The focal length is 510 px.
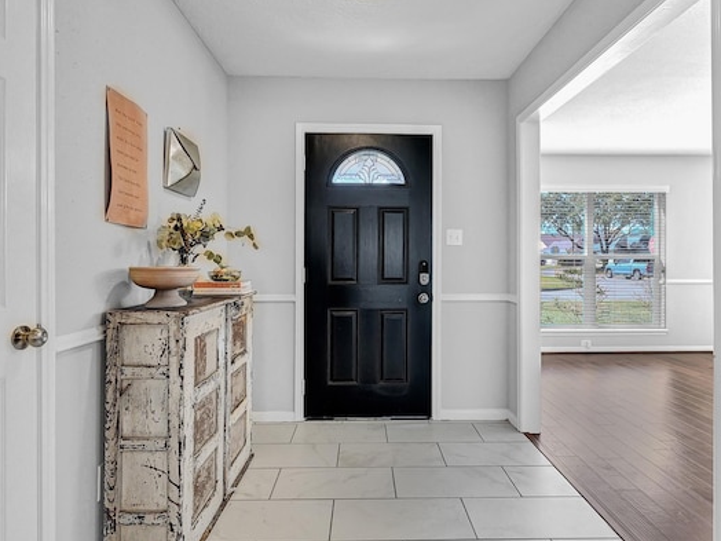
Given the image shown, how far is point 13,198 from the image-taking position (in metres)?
1.38

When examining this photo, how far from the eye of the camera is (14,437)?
1.39m

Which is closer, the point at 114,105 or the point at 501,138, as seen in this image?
the point at 114,105

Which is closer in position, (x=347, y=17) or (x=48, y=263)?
(x=48, y=263)

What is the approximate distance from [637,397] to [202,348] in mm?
3740

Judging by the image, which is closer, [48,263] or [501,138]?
[48,263]

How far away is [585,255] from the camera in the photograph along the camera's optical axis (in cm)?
628

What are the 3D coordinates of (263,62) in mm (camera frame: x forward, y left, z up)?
(3409, 647, 1393)

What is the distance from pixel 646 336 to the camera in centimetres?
616

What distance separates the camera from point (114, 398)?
6.06 feet

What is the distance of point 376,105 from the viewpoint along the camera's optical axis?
3643 millimetres

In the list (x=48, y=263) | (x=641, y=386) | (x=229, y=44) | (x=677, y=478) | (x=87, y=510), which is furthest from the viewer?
(x=641, y=386)

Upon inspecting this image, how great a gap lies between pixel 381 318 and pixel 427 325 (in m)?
0.33

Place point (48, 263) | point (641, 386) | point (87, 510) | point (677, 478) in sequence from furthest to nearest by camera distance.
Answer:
point (641, 386) > point (677, 478) > point (87, 510) > point (48, 263)

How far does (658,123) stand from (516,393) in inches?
126

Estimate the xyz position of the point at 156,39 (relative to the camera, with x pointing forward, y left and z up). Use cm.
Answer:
(240, 95, 108)

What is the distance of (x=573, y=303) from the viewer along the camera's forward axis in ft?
20.7

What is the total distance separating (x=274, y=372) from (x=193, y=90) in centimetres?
194

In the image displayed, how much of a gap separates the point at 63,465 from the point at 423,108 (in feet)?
9.93

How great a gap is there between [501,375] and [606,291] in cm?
334

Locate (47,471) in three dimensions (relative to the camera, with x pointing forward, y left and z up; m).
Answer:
(1.52, 0.91, -0.59)

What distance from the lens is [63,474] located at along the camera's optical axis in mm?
1666

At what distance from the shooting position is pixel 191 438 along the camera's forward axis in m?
1.97
